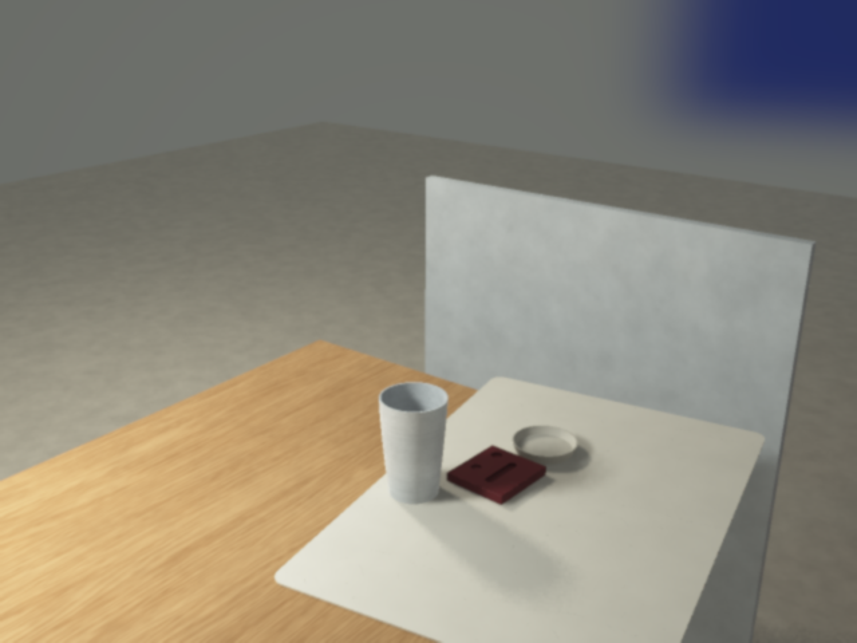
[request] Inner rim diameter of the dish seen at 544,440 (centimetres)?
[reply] 8.1
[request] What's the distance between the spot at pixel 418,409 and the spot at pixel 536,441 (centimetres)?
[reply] 19.7
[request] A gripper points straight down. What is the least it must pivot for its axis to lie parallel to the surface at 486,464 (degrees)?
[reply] 89
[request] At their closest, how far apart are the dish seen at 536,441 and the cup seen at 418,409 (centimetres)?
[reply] 12.2
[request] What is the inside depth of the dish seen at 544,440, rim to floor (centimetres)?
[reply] 1.1
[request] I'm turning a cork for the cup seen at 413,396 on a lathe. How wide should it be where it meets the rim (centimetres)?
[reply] 7.7
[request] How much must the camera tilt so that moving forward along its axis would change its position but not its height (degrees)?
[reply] 21
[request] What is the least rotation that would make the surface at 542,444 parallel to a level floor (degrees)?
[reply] 0
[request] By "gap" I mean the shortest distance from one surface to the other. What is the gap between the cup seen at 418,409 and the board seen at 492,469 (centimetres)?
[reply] 1.5
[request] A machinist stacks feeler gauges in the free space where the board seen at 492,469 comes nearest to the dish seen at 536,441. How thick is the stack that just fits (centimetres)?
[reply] 0.8
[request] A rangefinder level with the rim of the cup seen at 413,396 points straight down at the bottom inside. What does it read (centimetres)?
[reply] 11.8
